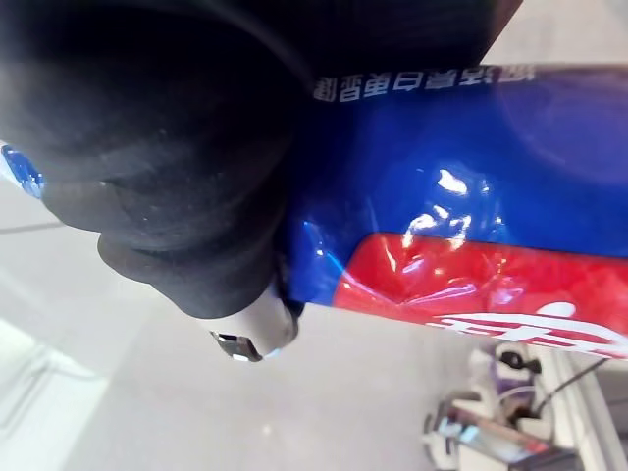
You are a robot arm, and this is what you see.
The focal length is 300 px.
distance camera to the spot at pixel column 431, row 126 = 7 centimeters.
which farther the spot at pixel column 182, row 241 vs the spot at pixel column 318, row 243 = The spot at pixel column 318, row 243.
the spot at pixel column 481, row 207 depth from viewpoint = 7 centimeters.
